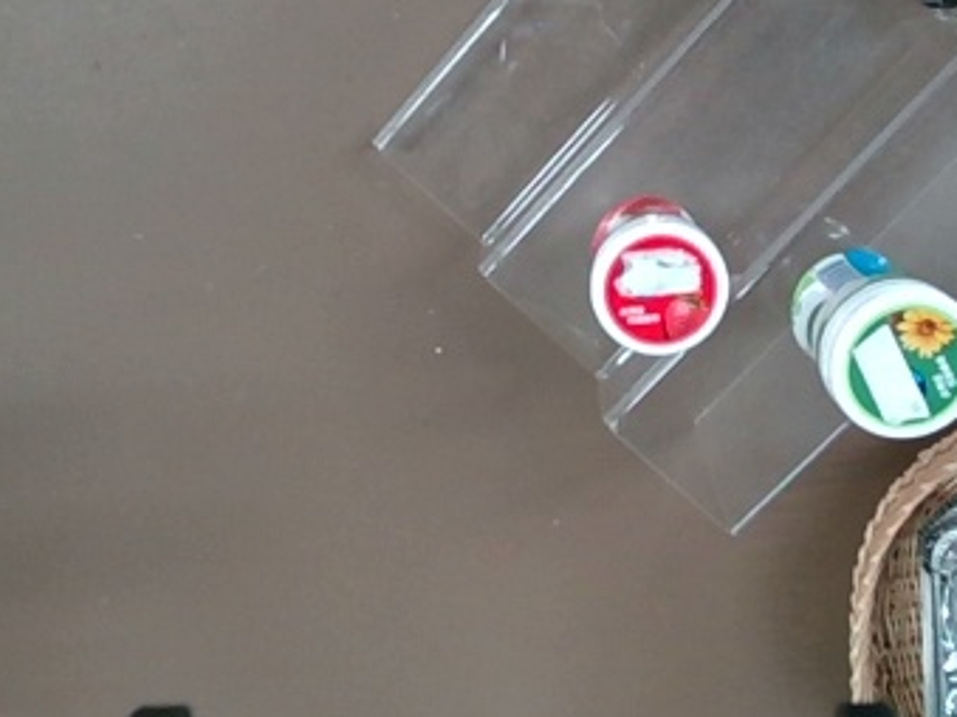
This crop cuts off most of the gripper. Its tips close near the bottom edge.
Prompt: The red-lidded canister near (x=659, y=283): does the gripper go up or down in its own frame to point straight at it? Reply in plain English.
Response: To aim directly at the red-lidded canister near (x=659, y=283), the end effector must shift, in its own frame, up.

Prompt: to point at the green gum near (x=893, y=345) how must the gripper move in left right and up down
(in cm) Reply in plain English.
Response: For a straight-on approach to the green gum near (x=893, y=345), shift the end effector 11.3 centimetres to the right and 2.2 centimetres up.

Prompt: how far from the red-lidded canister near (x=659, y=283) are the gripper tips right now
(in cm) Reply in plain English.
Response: From the fingertips, the distance to the red-lidded canister near (x=659, y=283) comes to 28.8 centimetres.

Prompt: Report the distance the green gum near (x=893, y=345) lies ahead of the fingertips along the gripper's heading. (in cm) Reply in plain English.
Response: Looking down the gripper's axis, the fingertips are behind the green gum near (x=893, y=345) by 22.3 centimetres.

